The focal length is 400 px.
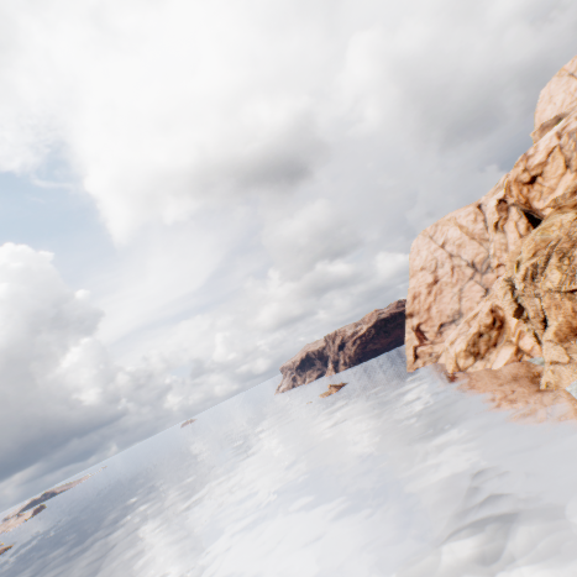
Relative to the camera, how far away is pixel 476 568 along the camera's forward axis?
22324 millimetres

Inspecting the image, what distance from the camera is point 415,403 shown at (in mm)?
61038

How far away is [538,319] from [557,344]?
389 centimetres

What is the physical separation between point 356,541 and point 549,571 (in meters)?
13.5

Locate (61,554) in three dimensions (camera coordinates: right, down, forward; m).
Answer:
(-42.75, 49.63, 70.25)

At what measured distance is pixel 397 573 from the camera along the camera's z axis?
24.6 meters

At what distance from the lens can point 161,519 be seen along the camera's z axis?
6185 cm

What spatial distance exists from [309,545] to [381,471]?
38.6 ft

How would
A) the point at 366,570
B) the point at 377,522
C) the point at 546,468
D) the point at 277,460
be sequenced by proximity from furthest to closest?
the point at 277,460 → the point at 377,522 → the point at 546,468 → the point at 366,570

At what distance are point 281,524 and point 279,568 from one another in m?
8.41

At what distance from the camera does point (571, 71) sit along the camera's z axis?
254 feet

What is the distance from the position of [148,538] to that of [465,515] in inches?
1831

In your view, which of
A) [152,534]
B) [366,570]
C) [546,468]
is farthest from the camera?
[152,534]

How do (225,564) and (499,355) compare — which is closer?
(225,564)

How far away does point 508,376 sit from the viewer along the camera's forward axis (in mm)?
53611

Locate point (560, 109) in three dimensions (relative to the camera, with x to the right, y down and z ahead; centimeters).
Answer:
(4900, -3281, 7760)

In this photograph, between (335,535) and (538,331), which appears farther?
(538,331)

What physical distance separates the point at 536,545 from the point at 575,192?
1710 inches

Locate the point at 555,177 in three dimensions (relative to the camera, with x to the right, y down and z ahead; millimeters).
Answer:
(36441, -15433, 58829)

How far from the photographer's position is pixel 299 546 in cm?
3314

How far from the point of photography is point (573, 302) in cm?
4175

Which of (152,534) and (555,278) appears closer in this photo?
(555,278)

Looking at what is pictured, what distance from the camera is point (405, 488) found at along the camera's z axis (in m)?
35.1
